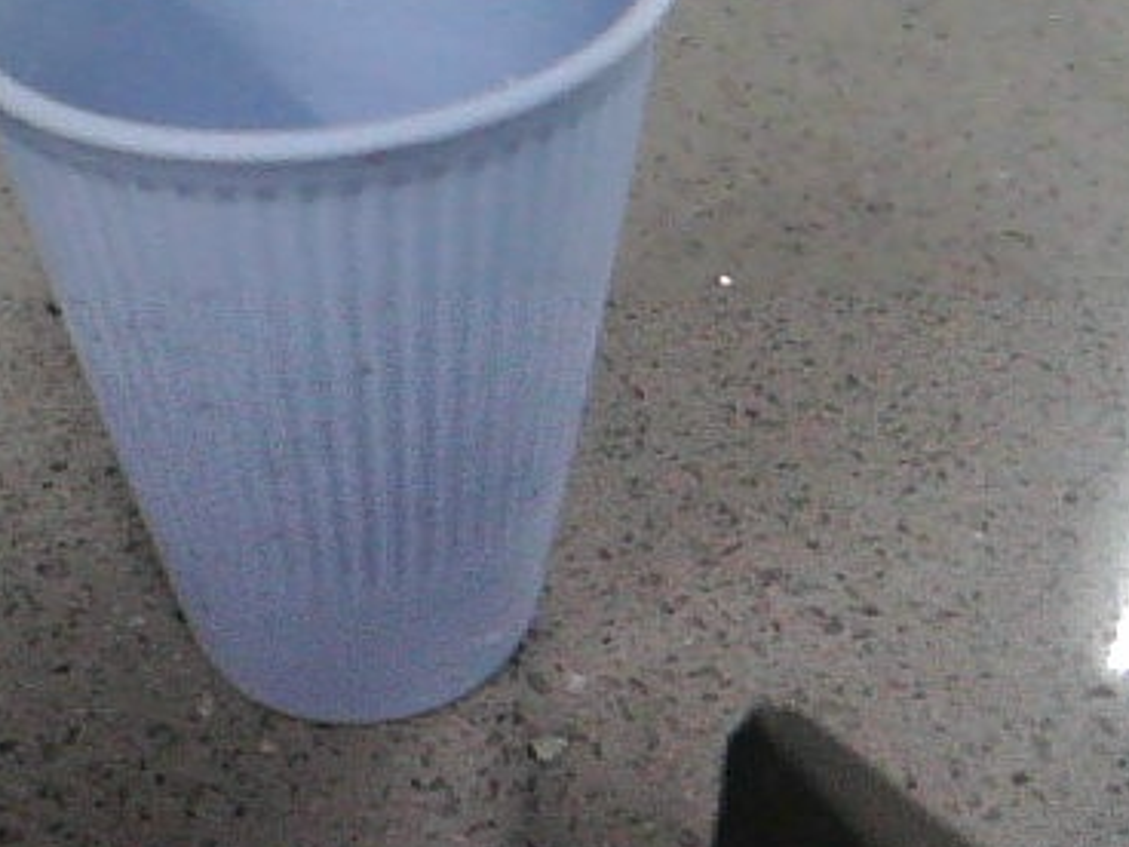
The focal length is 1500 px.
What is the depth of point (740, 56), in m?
0.36
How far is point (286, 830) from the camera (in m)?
0.21
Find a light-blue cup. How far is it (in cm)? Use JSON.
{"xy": [314, 78], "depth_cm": 21.5}
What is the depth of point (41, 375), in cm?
29.0
